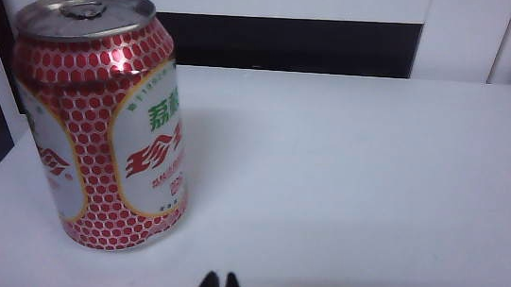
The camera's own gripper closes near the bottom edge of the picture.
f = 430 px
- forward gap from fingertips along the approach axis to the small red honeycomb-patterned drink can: 3.1 inches
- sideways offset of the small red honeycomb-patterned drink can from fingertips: 2.2 inches to the left
